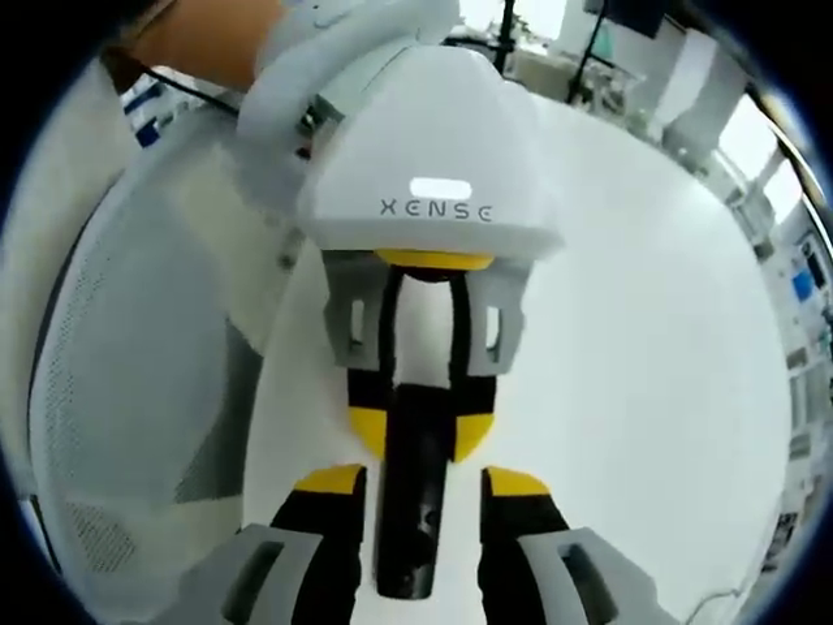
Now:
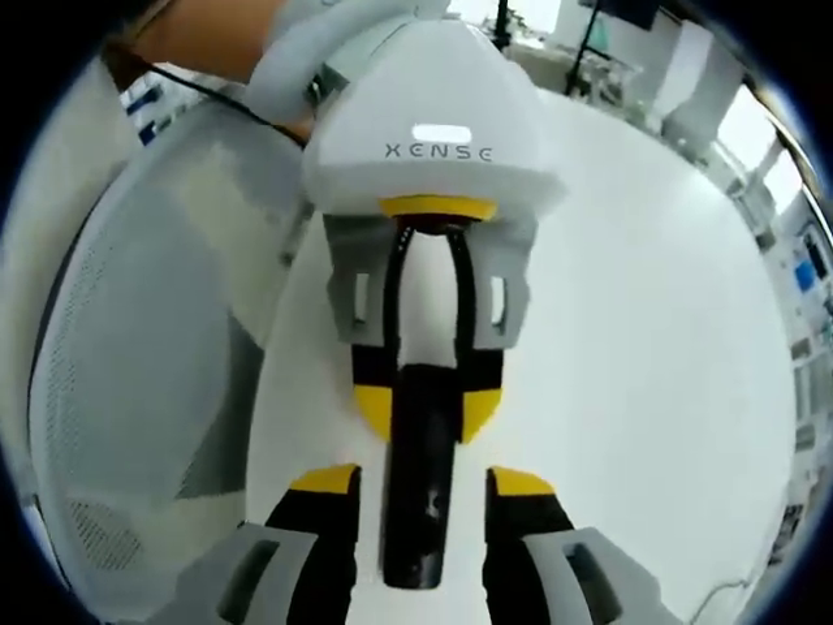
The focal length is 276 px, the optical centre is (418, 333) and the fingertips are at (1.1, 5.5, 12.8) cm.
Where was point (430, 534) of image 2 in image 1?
[422, 547]
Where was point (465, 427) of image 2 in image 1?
[457, 447]
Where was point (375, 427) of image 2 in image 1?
[370, 445]
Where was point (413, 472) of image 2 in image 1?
[405, 490]
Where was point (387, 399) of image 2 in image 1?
[381, 420]
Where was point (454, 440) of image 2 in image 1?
[447, 459]
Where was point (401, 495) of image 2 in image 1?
[393, 512]
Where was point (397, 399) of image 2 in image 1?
[391, 420]
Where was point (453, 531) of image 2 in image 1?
[445, 544]
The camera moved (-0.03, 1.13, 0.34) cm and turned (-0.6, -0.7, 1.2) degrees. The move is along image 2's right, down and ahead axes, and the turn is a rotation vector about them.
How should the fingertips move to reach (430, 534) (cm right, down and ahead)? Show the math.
In image 1: (422, 547)
Lens distortion: too large to triangulate
Depth: about 13.0 cm
Right of the camera: about 0.7 cm
Down from the camera: about 11.7 cm
Offset = (right, down, depth) - fingertips = (0.7, 11.7, 13.0) - (1.1, 5.5, 12.8) = (-0.4, 6.2, 0.2) cm
Would the fingertips close on that exact spot? no
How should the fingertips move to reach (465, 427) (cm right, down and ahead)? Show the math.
In image 1: (457, 447)
Lens distortion: too large to triangulate
Depth: about 14.8 cm
Right of the camera: about 2.7 cm
Down from the camera: about 5.3 cm
Offset = (right, down, depth) - fingertips = (2.7, 5.3, 14.8) - (1.1, 5.5, 12.8) = (1.6, -0.2, 2.0) cm
Would the fingertips close on that exact spot? no
